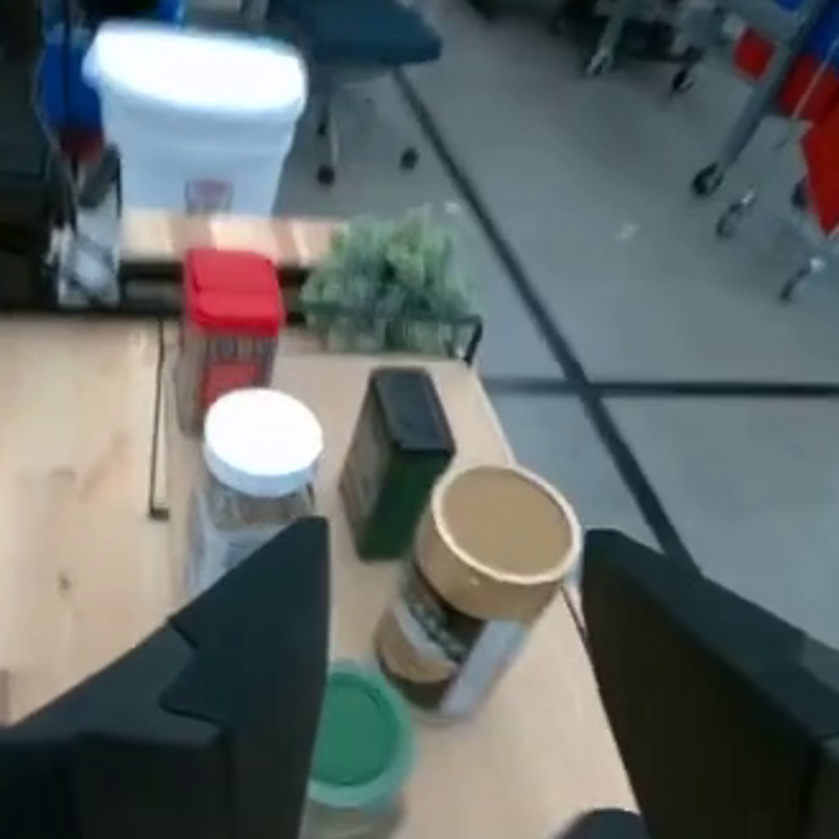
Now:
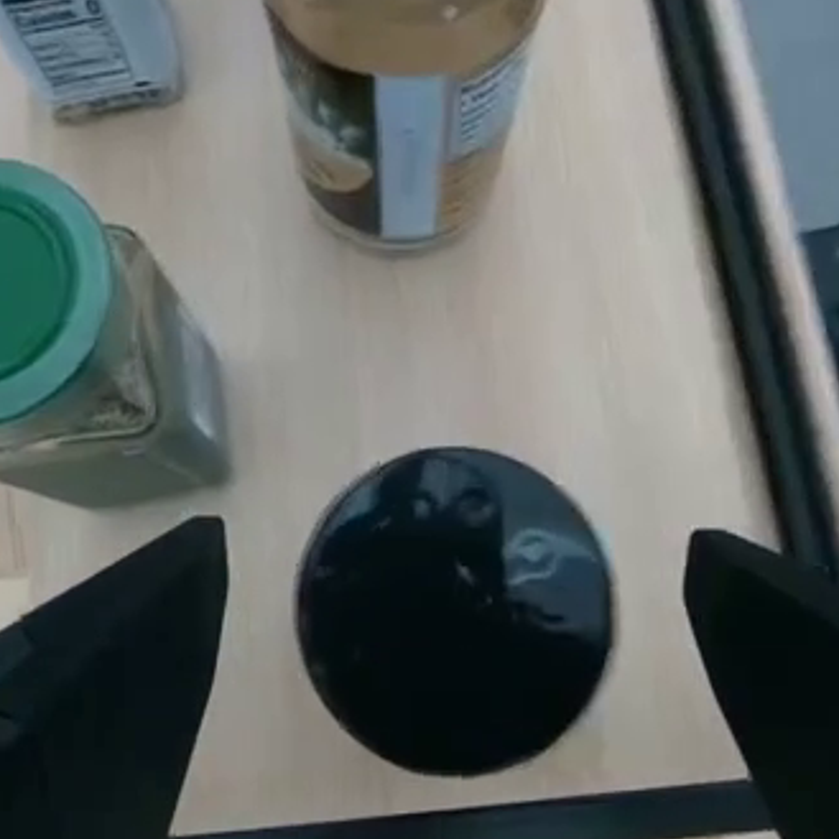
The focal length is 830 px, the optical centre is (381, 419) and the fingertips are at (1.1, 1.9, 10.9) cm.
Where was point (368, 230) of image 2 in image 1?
[428, 707]
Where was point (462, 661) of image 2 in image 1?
out of view
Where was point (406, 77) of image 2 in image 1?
[505, 622]
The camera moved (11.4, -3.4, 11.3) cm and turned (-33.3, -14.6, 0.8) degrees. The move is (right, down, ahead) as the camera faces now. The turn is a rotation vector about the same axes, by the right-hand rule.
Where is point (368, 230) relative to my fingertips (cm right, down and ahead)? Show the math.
Same point in image 1: (428, 707)
Lens distortion: small
Without the rotation = (428, 707) rotated by (33.3, 14.6, -0.8) degrees = (651, 206)
Disparity in x = 651 - 368 = 283 px
Pixels from centre = 651 - 381 = 270 px
Depth = (focal length · move right - pixels from centre · move ahead) / disparity = (830 · 11.4 - 270 · 11.3) / 283 = (9462 - 3051) / 283 = 6411 / 283 = 22.7 cm
Right of the camera = (x - centre x) · depth / focal length = (368 - 381) · 22.7 / 830 = -0.4 cm
Down from the camera = (y - centre y) · depth / focal length = (230 - 419) · 22.7 / 830 = -5.2 cm
From the fingertips = (right, down, depth) - fingertips = (-0.4, -5.2, 22.7) - (1.1, 1.9, 10.9) = (-1.5, -7.1, 11.8) cm
If I closed now, would that point be between the fingertips? no
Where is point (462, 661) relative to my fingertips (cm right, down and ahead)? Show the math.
Same point in image 1: out of view, so can't triangulate
Estimated depth ≈ 10.6 cm
Right of the camera = (x - centre x) · depth / focal length = (462 - 381) · 10.6 / 830 = 1.0 cm
Down from the camera = (y - centre y) · depth / focal length = (661 - 419) · 10.6 / 830 = 3.1 cm
From the fingertips = (right, down, depth) - fingertips = (1.0, 3.1, 10.6) - (1.1, 1.9, 10.9) = (-0.1, 1.2, -0.3) cm
If I closed now, would that point be between the fingertips? maybe
